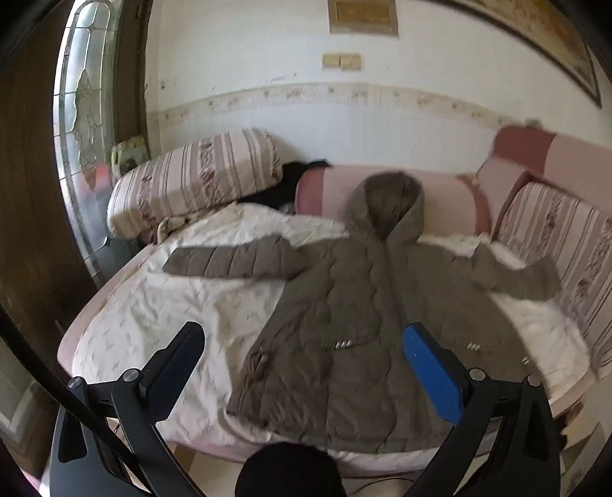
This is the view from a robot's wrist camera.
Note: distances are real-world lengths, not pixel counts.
**Length of the straight line joining the point at [477, 252] and the point at [127, 230]?**
127.7cm

**is the point at [257, 322] closer than 20cm to the camera**
No

**Camera distance of the point at [127, 230]?**
77.9cm

**What is the depth value of the point at [445, 186]?**
79.8cm

